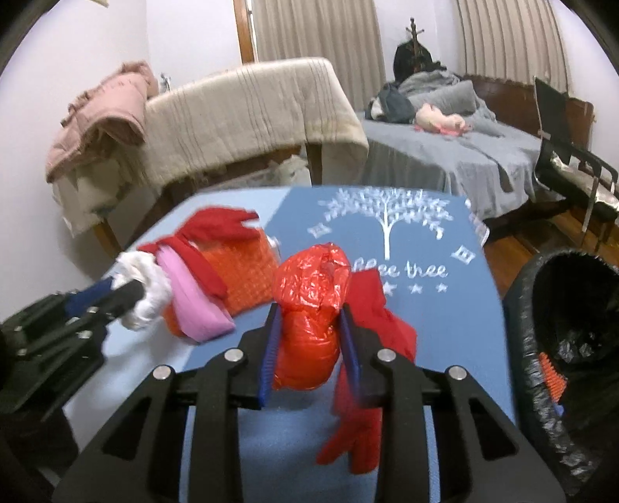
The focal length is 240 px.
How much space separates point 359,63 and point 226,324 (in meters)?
2.962

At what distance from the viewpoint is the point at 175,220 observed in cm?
43.2

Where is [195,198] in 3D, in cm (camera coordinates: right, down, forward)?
(-26.9, -12.6, 50.9)

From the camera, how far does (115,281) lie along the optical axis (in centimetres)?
13.6

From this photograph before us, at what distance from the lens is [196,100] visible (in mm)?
514

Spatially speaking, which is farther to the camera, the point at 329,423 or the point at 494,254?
the point at 494,254

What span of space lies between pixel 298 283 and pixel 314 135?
0.634 m

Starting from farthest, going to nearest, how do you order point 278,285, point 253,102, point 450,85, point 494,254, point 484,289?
point 450,85 → point 494,254 → point 253,102 → point 484,289 → point 278,285

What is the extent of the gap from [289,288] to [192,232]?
0.468ft

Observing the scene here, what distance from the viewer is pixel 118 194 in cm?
52.6

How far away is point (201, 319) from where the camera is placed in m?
0.187

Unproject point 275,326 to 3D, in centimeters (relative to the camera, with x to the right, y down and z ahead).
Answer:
(-1.5, 3.4, 10.3)

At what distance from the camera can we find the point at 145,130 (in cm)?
50.9

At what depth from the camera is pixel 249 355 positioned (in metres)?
0.079

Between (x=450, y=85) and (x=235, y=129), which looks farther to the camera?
(x=450, y=85)

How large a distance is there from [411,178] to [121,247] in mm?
1203

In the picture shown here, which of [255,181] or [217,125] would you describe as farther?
[255,181]

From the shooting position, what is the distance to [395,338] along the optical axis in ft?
0.474

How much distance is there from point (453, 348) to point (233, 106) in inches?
27.77

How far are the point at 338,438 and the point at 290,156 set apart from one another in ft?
8.224

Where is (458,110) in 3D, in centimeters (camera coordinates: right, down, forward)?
(97.7, -93.2, 114.2)

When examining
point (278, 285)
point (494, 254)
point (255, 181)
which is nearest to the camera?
point (278, 285)

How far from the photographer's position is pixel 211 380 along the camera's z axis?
62mm
